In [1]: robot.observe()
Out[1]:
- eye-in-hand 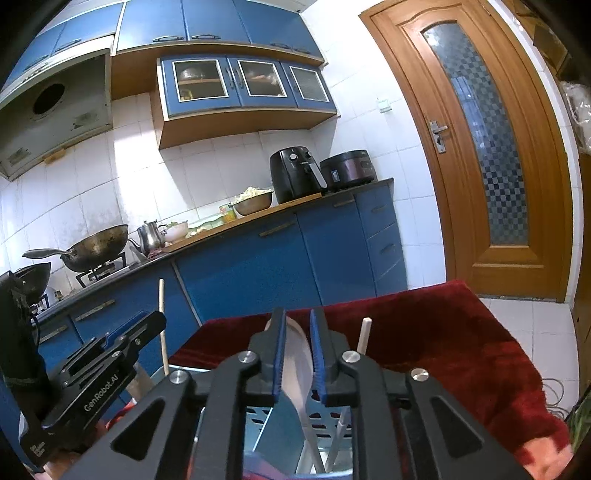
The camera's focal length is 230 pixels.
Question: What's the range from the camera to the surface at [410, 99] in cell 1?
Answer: That's 91.6 cm.

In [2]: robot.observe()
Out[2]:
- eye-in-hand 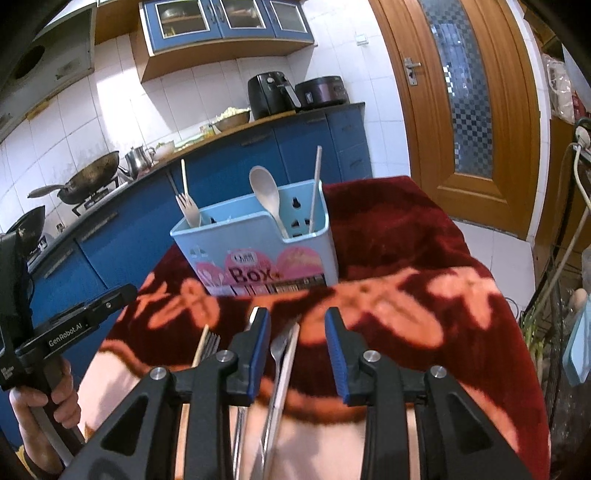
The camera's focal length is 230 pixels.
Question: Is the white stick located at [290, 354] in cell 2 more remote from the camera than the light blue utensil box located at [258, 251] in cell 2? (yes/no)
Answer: no

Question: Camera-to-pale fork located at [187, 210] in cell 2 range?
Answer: That's 27.5 cm.

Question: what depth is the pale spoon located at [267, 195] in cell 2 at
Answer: It's roughly 25.4 cm from the lens.

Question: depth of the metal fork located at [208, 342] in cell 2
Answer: 22.5 cm or so.

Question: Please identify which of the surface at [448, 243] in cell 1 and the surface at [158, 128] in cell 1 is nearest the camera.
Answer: That's the surface at [158, 128] in cell 1.

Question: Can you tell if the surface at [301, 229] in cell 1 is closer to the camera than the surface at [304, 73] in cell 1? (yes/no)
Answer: yes

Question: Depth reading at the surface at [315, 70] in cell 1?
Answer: Approximately 117.1 cm.

